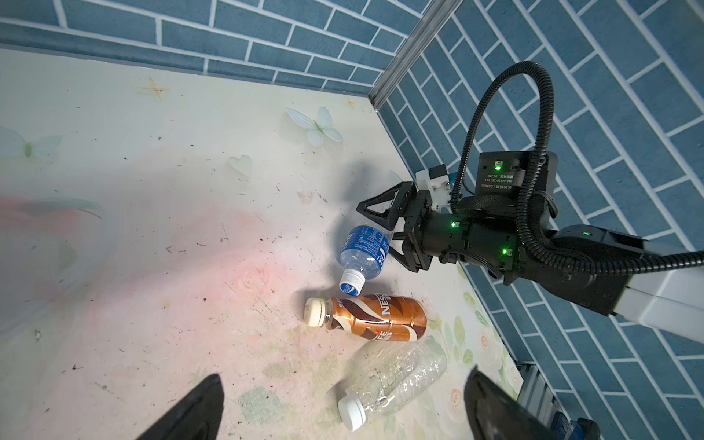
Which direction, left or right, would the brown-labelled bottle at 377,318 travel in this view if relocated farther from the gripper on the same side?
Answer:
Right
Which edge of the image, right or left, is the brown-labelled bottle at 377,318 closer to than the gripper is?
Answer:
Right
